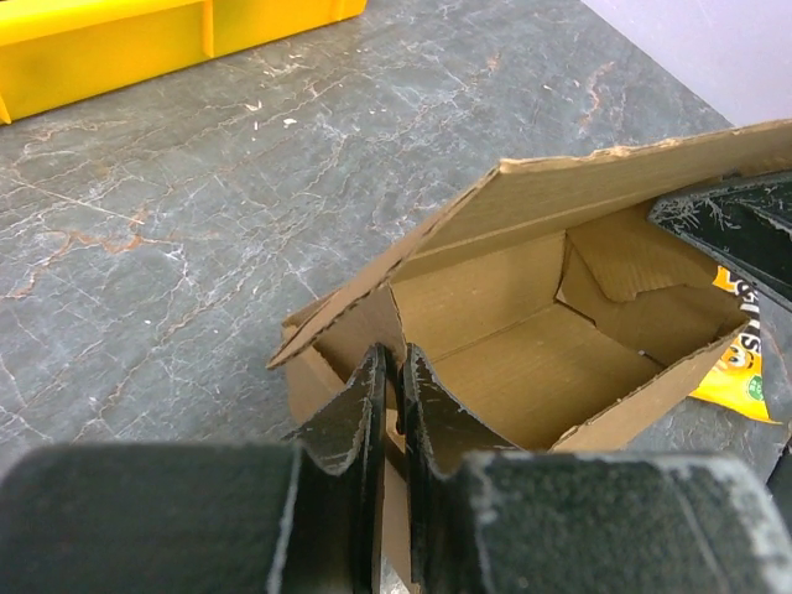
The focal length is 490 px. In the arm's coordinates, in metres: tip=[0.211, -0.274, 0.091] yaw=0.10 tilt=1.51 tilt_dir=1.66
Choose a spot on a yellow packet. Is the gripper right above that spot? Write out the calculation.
Yellow packet: pixel (733, 383)
Going straight down, the gripper lands at: (396, 361)
Gap right in the image: about 0.228 m
Gap up in the image: about 0.058 m, ignoring height (the point only appears below the landing spot because of the viewpoint)
Image right, in the arm's axes = (cos(yaw), sin(yaw)) = (cos(0.10), sin(0.10)) = (0.995, 0.100)
Image up, in the arm's axes = (-sin(yaw), cos(yaw)) = (-0.100, 0.995)
Move = gap right * image right + gap up * image up = 0.228 * (0.995, 0.100) + 0.058 * (-0.100, 0.995) = (0.221, 0.081) m
Target = tip + move = (0.211, -0.274) + (0.221, 0.081) = (0.432, -0.193) m
Length of the move = sqrt(0.221^2 + 0.081^2) = 0.235 m
Lined up (within 0.02 m)? 0.235 >= 0.02, so no
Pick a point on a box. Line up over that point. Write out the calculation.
Box: pixel (571, 321)
Going straight down, the gripper lands at: (396, 361)
Gap right in the image: about 0.124 m
Gap up in the image: about 0.083 m
Image right, in the arm's axes = (cos(yaw), sin(yaw)) = (cos(0.10), sin(0.10)) = (0.995, 0.100)
Image up, in the arm's axes = (-sin(yaw), cos(yaw)) = (-0.100, 0.995)
Move = gap right * image right + gap up * image up = 0.124 * (0.995, 0.100) + 0.083 * (-0.100, 0.995) = (0.115, 0.095) m
Target = tip + move = (0.211, -0.274) + (0.115, 0.095) = (0.326, -0.179) m
Length of the move = sqrt(0.115^2 + 0.095^2) = 0.149 m
Lined up before moving (within 0.02 m)? 0.149 >= 0.02, so no
